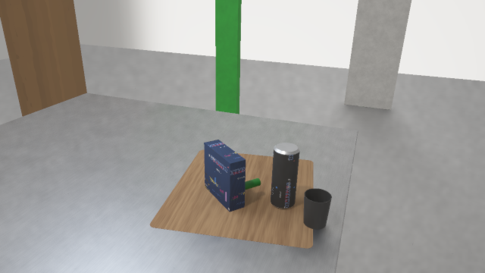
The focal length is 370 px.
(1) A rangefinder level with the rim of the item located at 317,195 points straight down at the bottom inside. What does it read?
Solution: about 5.6 centimetres
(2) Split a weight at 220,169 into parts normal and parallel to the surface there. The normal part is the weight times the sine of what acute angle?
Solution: about 0°
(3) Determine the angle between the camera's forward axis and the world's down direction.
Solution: about 67°
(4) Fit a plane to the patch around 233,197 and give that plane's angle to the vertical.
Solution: about 0°
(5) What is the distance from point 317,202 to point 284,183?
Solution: about 8.5 centimetres
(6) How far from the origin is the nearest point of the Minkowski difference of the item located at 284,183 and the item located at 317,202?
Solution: about 3.6 centimetres
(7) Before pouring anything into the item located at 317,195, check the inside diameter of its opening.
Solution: about 5.0 centimetres
